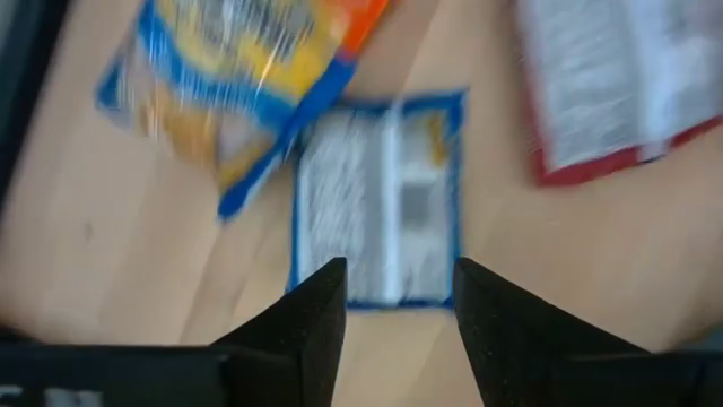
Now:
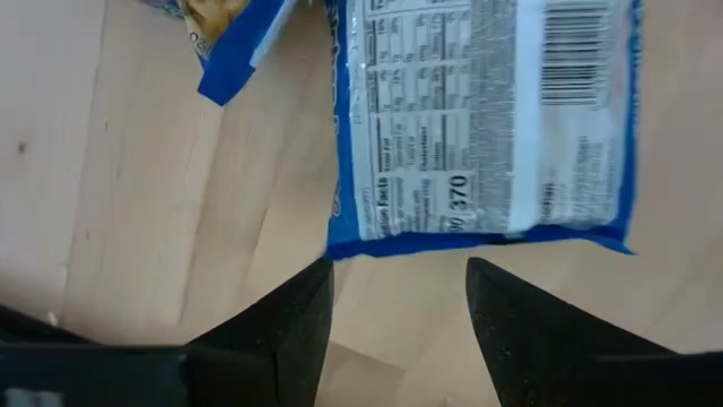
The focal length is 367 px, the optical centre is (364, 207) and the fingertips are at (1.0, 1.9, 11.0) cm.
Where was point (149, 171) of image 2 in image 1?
[170, 252]
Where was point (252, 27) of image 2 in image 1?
[247, 182]
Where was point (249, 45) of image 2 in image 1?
[244, 193]
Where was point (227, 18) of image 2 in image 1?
[233, 177]
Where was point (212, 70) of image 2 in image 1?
[222, 205]
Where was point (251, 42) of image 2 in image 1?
[246, 191]
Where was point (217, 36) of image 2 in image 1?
[227, 187]
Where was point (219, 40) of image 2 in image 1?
[228, 189]
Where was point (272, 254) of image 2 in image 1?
[248, 306]
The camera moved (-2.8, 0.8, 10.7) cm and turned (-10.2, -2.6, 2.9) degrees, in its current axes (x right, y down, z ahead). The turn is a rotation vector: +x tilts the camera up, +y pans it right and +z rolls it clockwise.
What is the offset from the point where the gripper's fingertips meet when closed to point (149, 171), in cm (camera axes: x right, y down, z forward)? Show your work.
Same point in image 1: (170, 252)
Lens distortion: small
Corrected for the turn = (170, 252) rotated by (10.2, 2.6, -2.9) degrees = (193, 195)
Parallax in x = 193 − 149 = 44 px
Pixels from centre = 193 − 364 = -171 px
Depth = (focal length × move right − pixels from centre × move ahead) ÷ parallax = (367 × (-2.8) − (-171) × 10.7) ÷ 44 = (-1027.6 − (-1829.7)) ÷ 44 = 802.1 ÷ 44 = 18.2 cm
Right of the camera = (x − centre x) × depth ÷ focal length = (149 − 364) × 18.2 ÷ 367 = -10.7 cm
Down from the camera = (y − centre y) × depth ÷ focal length = (171 − 207) × 18.2 ÷ 367 = -1.8 cm
From the fingertips = (right, down, depth) − fingertips = (-10.7, -1.8, 18.2) − (1.0, 1.9, 11.0) = (-11.7, -3.7, 7.2) cm
Between the fingers? no
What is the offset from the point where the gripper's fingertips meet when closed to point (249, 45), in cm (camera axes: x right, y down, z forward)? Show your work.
Same point in image 1: (244, 193)
Lens distortion: small
Corrected for the turn = (244, 193) rotated by (10.2, 2.6, -2.9) degrees = (258, 133)
Parallax in y = 133 − 45 = 88 px
Pixels from centre = 133 − 207 = -74 px
Depth = (focal length × move down − pixels from centre × move ahead) ÷ parallax = (367 × 0.8 − (-74) × 10.7) ÷ 88 = (293.6 − (-791.8)) ÷ 88 = 1085.4 ÷ 88 = 12.3 cm
Right of the camera = (x − centre x) × depth ÷ focal length = (249 − 364) × 12.3 ÷ 367 = -3.9 cm
Down from the camera = (y − centre y) × depth ÷ focal length = (45 − 207) × 12.3 ÷ 367 = -5.4 cm
From the fingertips = (right, down, depth) − fingertips = (-3.9, -5.4, 12.3) − (1.0, 1.9, 11.0) = (-4.9, -7.3, 1.3) cm
Between the fingers? no
